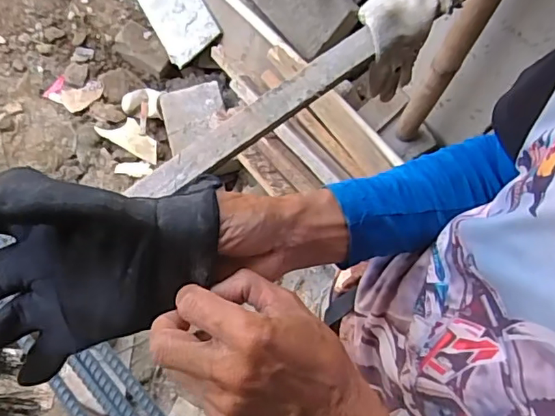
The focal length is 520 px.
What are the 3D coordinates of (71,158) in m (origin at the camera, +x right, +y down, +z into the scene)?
(-0.643, -0.154, 1.616)

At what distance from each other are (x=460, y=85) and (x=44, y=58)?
1.32 m

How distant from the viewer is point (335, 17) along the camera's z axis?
1462 millimetres

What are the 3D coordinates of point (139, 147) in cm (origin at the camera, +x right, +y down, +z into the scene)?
(-44.8, -19.8, 168.3)

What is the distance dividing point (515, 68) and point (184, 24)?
3.512ft

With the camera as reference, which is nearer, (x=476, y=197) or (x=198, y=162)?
(x=476, y=197)

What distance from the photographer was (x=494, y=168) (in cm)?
44.9

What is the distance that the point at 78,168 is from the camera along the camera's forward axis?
1.61 metres

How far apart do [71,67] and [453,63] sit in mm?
1227

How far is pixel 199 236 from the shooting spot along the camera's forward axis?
352 mm

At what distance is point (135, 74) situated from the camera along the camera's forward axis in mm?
1743

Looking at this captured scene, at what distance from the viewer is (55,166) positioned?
1.60 m

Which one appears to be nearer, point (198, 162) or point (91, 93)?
point (198, 162)

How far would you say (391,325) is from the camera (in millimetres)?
482

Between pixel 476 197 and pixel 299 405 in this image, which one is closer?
pixel 299 405

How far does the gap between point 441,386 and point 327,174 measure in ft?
3.22

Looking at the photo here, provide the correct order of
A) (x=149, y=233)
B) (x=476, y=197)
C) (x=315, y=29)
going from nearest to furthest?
(x=149, y=233), (x=476, y=197), (x=315, y=29)

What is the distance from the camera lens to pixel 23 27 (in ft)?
5.74

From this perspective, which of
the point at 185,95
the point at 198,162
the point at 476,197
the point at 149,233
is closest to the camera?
the point at 149,233

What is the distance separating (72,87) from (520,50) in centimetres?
132.9

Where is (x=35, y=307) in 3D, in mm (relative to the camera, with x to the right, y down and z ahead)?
(-163, 67, 350)

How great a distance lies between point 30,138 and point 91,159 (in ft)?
0.65

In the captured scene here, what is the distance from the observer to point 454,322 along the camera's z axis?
14.99 inches
